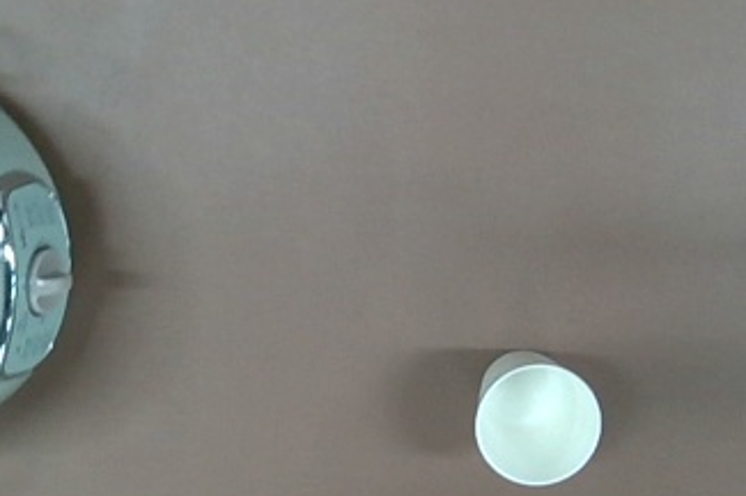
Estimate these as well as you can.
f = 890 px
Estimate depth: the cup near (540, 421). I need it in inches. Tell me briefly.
21.6 inches or so.
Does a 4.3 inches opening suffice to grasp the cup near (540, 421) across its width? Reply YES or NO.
YES
